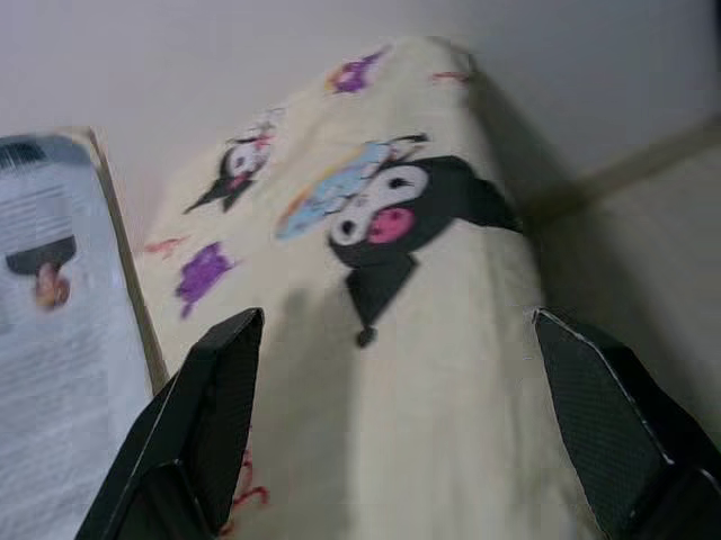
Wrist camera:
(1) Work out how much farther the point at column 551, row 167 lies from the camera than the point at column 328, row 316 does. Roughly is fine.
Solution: By about 55 centimeters.
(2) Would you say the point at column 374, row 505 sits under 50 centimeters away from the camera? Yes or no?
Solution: Yes
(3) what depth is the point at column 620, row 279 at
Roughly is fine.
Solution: The point at column 620, row 279 sits about 83 centimeters away.
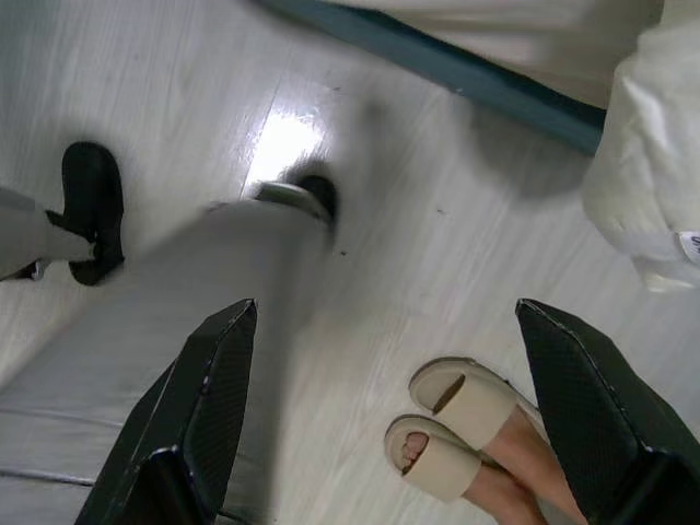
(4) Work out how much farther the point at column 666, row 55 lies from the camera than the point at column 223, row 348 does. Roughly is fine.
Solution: By about 6 centimeters.
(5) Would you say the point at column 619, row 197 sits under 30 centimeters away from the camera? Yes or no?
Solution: Yes
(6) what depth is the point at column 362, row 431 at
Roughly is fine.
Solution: The point at column 362, row 431 sits about 70 centimeters away.
